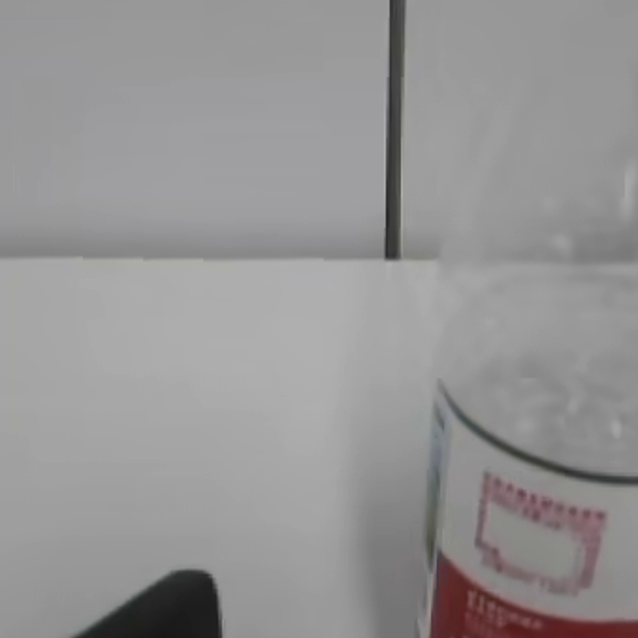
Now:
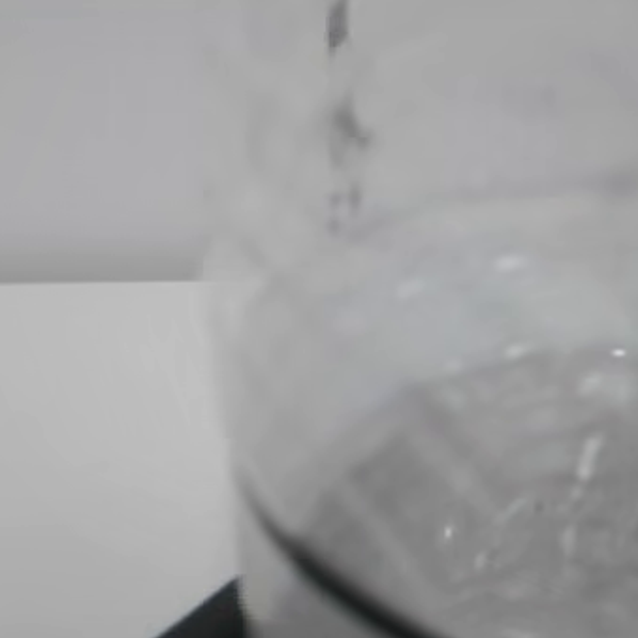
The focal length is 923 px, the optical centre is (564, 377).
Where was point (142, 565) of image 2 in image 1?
[281, 471]
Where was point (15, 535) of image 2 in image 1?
[196, 449]
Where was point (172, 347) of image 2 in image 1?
[277, 319]
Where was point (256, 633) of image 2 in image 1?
on the gripper
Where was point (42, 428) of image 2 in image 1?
[198, 377]
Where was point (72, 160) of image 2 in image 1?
[196, 173]
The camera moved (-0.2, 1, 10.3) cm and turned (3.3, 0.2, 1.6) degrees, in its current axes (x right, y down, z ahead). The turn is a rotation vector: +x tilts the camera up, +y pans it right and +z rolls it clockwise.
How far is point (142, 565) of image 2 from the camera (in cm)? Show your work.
In image 1: (281, 471)
Lens distortion: small
Without the rotation = (281, 471) rotated by (-3.3, -0.2, -1.6) degrees = (279, 533)
Parallax in x = 279 - 142 = 137 px
Pixels from centre = 279 - 564 = -285 px
Depth = (focal length · move right - pixels from centre · move ahead) / parallax = (923 · (-0.2) - (-285) · 10.3) / 137 = (-184.6 - (-2935.5)) / 137 = 2750.9 / 137 = 20.1 cm
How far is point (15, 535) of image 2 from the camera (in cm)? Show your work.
In image 1: (196, 449)
Lens distortion: too large to triangulate
Estimated depth ≈ 20.7 cm
